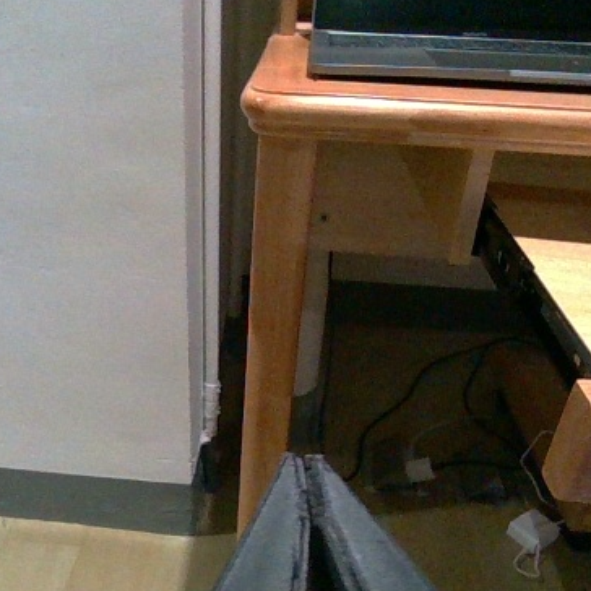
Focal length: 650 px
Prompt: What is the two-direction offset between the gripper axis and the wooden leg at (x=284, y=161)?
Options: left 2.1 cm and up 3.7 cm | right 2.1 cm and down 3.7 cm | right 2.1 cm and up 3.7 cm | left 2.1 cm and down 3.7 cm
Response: right 2.1 cm and down 3.7 cm

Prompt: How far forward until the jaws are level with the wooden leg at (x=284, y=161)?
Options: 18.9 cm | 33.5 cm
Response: 33.5 cm

